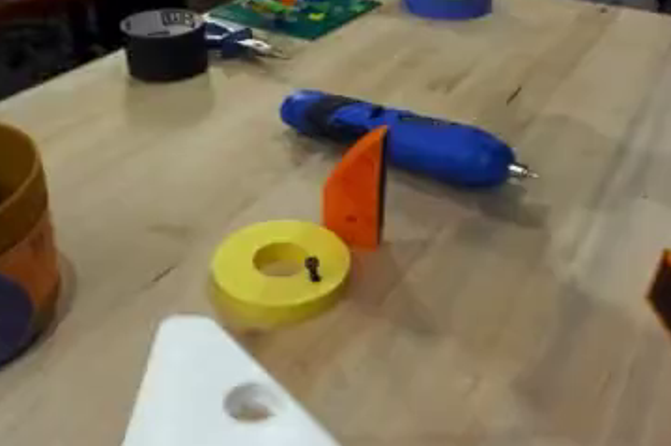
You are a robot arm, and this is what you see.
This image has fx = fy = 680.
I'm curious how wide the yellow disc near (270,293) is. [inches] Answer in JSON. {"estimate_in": 3}
